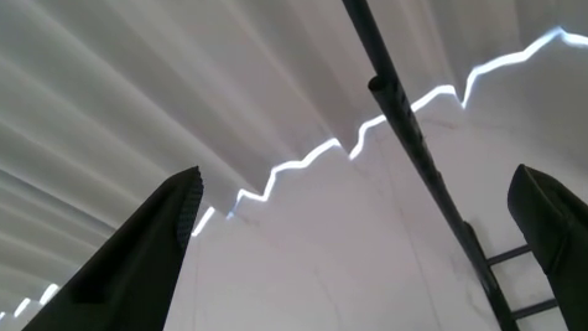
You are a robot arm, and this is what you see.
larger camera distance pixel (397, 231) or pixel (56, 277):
pixel (56, 277)
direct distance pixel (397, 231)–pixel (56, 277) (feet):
5
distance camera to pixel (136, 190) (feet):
5
